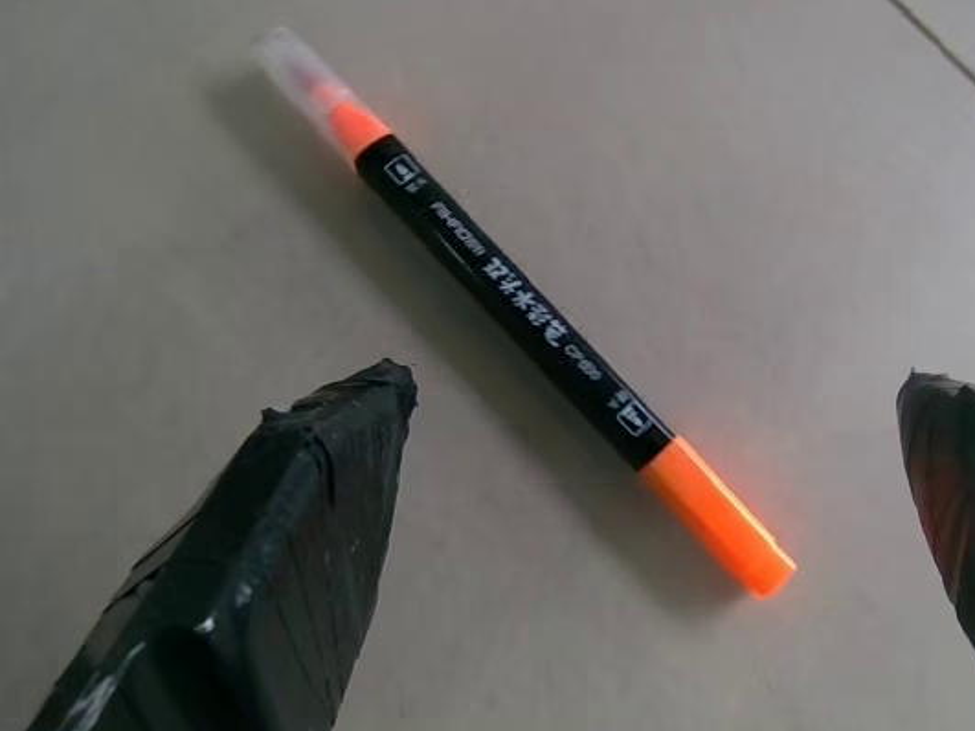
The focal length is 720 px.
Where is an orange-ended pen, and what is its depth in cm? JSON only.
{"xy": [658, 454], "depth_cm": 13.9}
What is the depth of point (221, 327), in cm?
14.2
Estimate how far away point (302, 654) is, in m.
0.065
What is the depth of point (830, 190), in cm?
16.7
